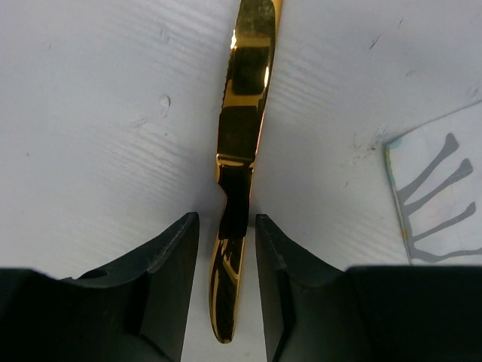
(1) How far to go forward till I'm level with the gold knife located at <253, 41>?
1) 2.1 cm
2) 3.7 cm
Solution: 2) 3.7 cm
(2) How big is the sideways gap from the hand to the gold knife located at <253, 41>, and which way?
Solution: 1.2 cm to the right
